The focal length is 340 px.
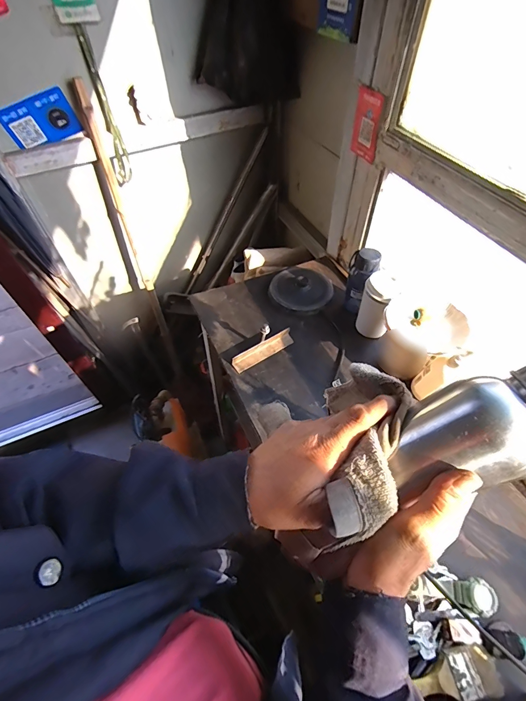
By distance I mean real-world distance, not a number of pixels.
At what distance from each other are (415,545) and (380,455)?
0.06 meters

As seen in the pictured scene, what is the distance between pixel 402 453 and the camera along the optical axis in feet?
0.92

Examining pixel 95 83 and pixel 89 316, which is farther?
pixel 89 316

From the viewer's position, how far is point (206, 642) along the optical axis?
0.30 m

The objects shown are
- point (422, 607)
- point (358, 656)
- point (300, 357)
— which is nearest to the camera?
point (358, 656)

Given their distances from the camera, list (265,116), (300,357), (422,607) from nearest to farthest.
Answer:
(422,607) → (300,357) → (265,116)

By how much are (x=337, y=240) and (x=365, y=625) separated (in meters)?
0.75

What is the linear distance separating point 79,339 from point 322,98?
3.173 feet

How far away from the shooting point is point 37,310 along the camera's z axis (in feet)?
3.07

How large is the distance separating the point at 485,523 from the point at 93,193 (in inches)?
42.62

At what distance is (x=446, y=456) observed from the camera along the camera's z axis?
26.6 centimetres

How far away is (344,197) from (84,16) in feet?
2.05

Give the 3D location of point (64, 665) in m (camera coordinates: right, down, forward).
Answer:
(-0.110, 0.176, 0.191)

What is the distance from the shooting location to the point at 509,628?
1.477ft

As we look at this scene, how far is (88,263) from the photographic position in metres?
0.99

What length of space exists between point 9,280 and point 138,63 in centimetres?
59.1

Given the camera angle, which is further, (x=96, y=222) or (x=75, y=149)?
(x=96, y=222)

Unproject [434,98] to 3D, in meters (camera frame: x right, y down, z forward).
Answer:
(0.260, -0.382, 0.519)

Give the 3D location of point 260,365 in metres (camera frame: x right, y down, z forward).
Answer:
(-0.006, 0.031, 0.692)

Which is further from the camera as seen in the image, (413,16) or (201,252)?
(201,252)

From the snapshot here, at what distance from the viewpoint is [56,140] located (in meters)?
0.78

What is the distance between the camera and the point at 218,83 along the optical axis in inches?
30.67

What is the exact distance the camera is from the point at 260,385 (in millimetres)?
672
